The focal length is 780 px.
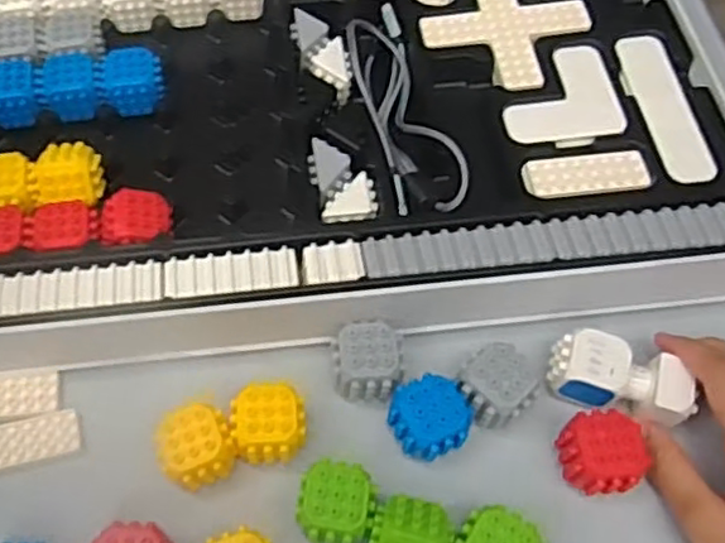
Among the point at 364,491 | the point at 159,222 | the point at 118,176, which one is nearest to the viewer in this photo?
the point at 364,491

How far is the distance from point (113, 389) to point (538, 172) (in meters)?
0.264

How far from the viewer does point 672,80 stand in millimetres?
480

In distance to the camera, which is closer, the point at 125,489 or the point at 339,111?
the point at 125,489

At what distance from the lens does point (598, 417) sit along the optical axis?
0.401 meters

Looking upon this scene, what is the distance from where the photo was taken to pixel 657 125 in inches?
18.25

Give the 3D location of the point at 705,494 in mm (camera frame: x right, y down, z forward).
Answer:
(157, 103, 382)

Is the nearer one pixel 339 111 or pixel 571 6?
pixel 339 111

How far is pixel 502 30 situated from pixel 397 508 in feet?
0.977

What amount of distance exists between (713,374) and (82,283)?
1.039 feet

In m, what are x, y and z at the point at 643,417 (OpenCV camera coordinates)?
(0.143, 0.075, 0.422)

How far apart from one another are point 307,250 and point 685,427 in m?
0.216

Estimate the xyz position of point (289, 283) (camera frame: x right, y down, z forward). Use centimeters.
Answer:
(-3.8, 0.6, 40.3)

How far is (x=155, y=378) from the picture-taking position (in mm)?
419

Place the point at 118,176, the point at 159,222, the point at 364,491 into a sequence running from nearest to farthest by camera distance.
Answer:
the point at 364,491 → the point at 159,222 → the point at 118,176

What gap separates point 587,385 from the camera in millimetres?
411

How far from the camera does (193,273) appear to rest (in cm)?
40.1

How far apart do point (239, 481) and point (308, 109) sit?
8.47 inches

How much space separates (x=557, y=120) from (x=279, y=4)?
191mm

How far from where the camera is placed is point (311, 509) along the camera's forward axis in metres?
0.364

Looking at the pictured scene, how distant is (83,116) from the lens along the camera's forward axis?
0.478m

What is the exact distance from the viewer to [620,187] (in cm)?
44.7

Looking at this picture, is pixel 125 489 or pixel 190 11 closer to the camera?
pixel 125 489
